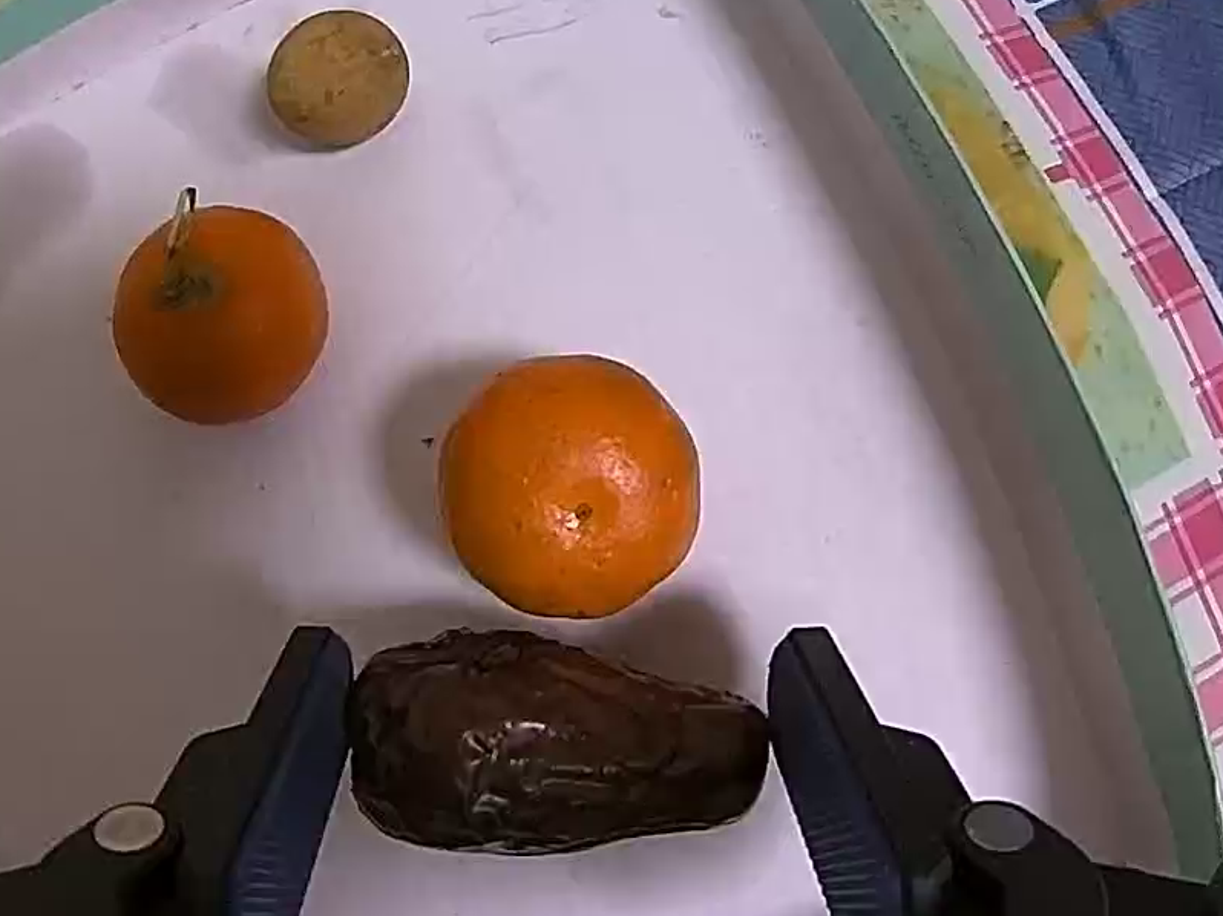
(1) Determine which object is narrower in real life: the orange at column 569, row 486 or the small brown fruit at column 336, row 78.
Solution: The small brown fruit.
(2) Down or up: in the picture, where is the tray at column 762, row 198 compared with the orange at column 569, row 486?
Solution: Up.
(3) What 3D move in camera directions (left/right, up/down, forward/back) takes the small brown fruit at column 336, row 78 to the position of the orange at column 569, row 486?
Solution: Right: 4.0 centimeters, down: 6.7 centimeters and back: 3.6 centimeters.
